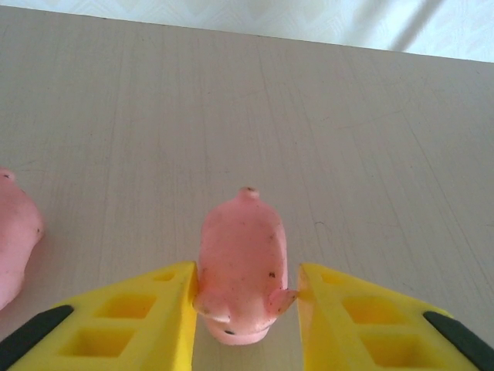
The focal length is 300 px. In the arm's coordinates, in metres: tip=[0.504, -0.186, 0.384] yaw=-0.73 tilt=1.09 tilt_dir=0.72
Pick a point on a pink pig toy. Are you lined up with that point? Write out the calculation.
Pink pig toy: pixel (242, 297)
Where the gripper would land, going straight down: (249, 278)
Offset right in the picture ≈ -0.002 m
Offset up in the picture ≈ -0.006 m
Picture right, in the arm's axes = (cos(yaw), sin(yaw)) = (cos(-0.73), sin(-0.73)) = (0.745, -0.667)
Picture up, in the arm's axes = (-sin(yaw), cos(yaw)) = (0.667, 0.745)
Move = offset right × picture right + offset up × picture up = -0.002 × (0.745, -0.667) + (-0.006) × (0.667, 0.745) = (-0.005, -0.003) m
New position = tip + move = (0.504, -0.186) + (-0.005, -0.003) = (0.499, -0.189) m
Distance to move = √((-0.005)² + (-0.003)²) = 0.006 m
Lined up (within 0.02 m)? 0.006 < 0.02, so yes
